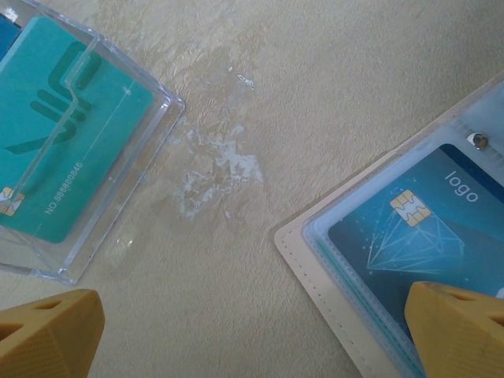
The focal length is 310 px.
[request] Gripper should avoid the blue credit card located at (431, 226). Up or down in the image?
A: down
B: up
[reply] A
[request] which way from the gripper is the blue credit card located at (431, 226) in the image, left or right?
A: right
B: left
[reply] A
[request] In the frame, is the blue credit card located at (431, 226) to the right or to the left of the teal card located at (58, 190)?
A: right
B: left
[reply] A
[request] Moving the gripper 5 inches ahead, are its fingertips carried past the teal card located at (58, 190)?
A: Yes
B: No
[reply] A
